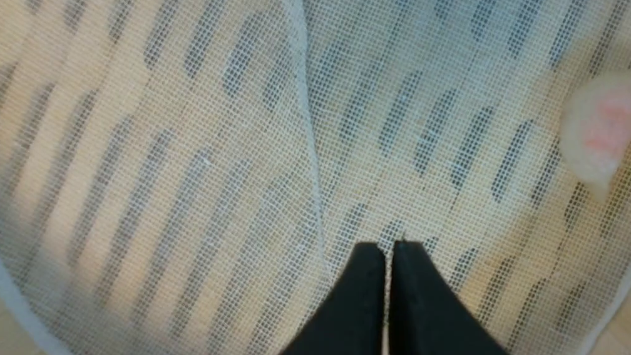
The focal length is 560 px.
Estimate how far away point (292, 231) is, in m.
0.19
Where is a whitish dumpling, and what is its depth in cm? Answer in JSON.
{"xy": [603, 104], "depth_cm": 18.4}
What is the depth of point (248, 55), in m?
0.19
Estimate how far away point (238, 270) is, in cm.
19.4
